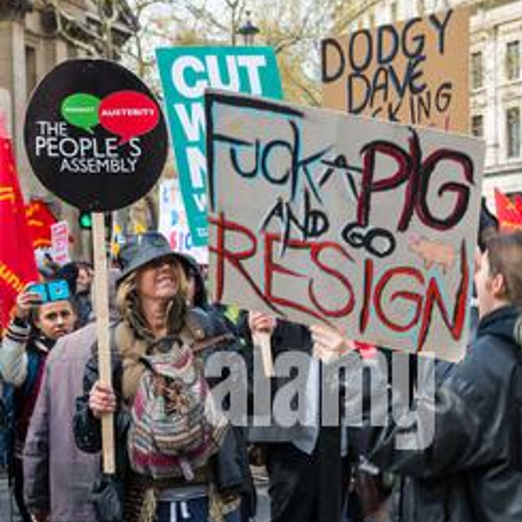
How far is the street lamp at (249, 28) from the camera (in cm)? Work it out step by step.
Edges: (250, 12), (244, 45)
Actual size ≈ 34.7 cm
Size in pixels = √((250 − 244)² + (45 − 12)²) = 34 px
Focal length ≈ 1360 px
Distance from the camera = focal length × actual size / size in pixels = 1360 × 34.7 / 34 = 1388.0 cm
